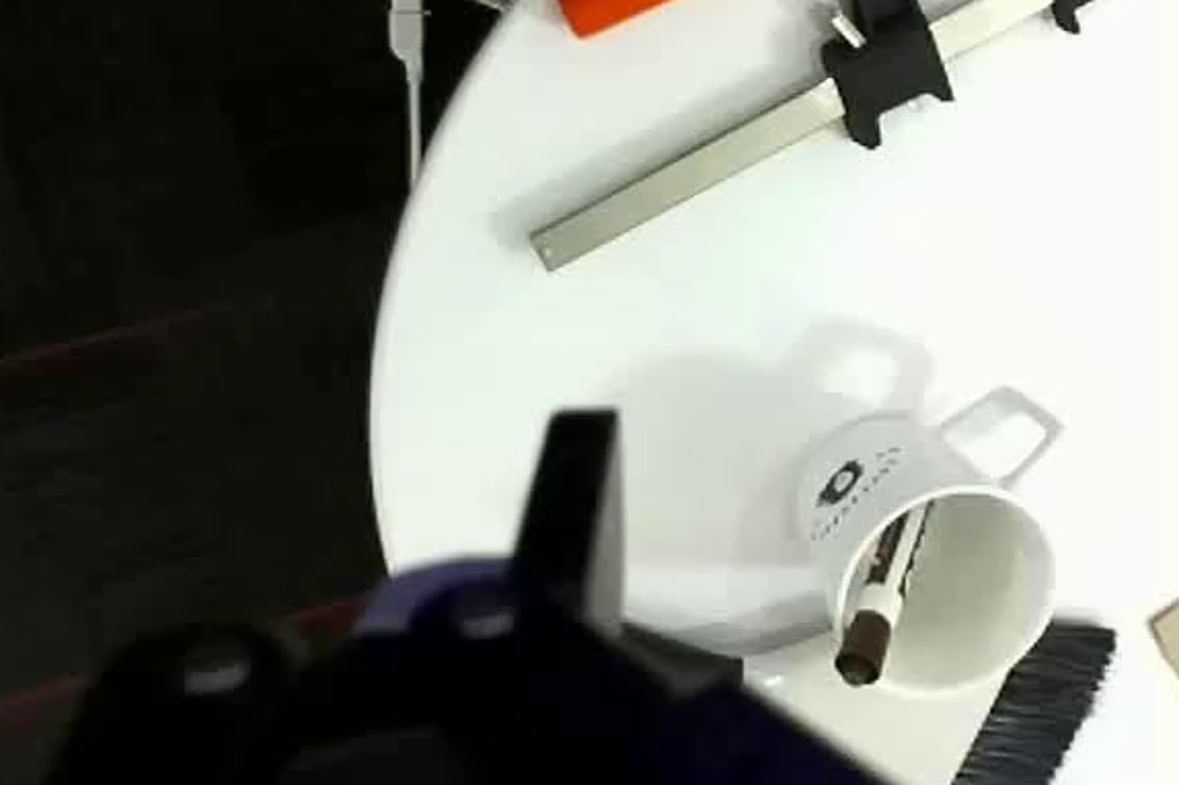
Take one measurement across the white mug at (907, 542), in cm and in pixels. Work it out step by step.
True span ~ 11.2 cm
Opposite edges: (896, 691), (917, 421)
Span in pixels = sqrt((917 - 896)**2 + (691 - 421)**2) = 271 px
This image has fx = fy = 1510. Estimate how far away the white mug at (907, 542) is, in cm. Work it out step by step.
Depth = focal length * true span / span in pixels = 1510 * 11.2 / 271 = 62.4 cm
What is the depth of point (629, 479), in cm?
63.9
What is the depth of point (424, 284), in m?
0.586
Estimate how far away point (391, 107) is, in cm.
129.4
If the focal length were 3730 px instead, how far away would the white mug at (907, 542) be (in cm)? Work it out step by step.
Depth = focal length * true span / span in pixels = 3730 * 11.2 / 271 = 154.2 cm
